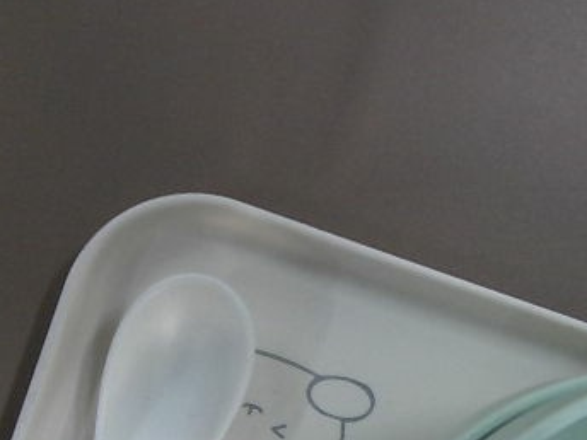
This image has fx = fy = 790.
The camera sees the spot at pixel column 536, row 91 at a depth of 23.5 cm.
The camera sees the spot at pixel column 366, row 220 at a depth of 22.7 cm.
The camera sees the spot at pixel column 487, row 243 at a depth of 22.9 cm.
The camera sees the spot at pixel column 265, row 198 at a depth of 22.5 cm.
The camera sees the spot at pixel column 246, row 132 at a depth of 22.6 cm.
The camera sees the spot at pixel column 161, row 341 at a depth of 20.0 cm.
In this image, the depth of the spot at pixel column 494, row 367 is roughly 22.4 cm.
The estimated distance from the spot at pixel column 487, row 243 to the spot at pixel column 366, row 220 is 3.6 cm.
